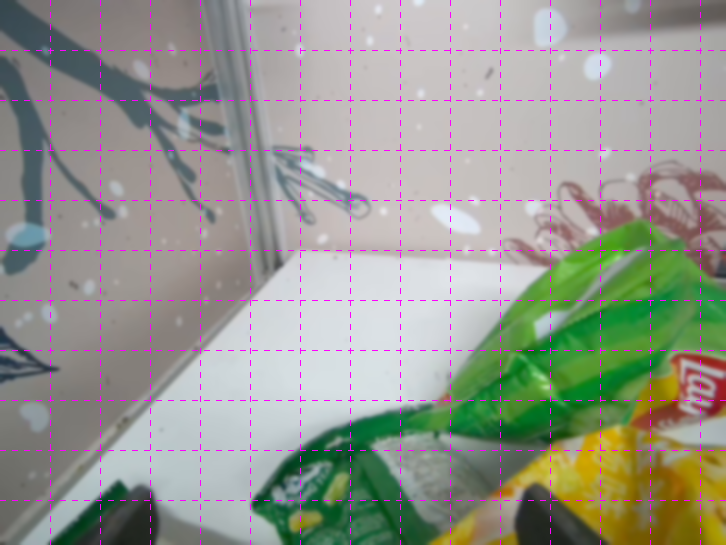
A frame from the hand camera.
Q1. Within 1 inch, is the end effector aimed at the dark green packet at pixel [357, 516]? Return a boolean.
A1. False

